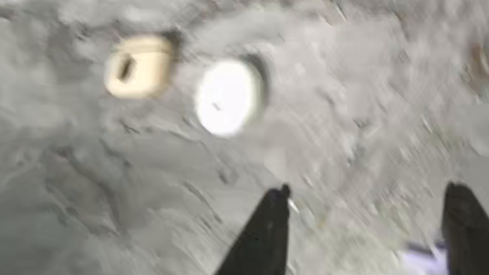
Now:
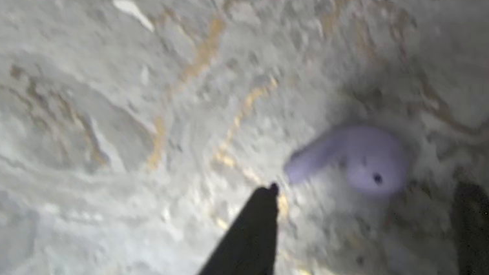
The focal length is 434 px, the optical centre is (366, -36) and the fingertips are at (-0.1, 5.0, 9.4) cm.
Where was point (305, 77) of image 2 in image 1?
[368, 240]
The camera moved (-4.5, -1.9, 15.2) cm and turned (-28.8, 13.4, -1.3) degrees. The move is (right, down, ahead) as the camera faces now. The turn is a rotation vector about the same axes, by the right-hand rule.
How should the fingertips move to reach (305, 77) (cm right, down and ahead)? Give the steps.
In image 1: (368, 240)
Lens distortion: small, but non-square pixels can throw off triangulation
Depth by eye: about 12.0 cm
Right of the camera: about -1.7 cm
Down from the camera: about 2.9 cm
From the fingertips = (right, down, depth) - fingertips = (-1.7, 2.9, 12.0) - (-0.1, 5.0, 9.4) = (-1.6, -2.1, 2.6) cm
If I closed now, would that point be between the fingertips? no
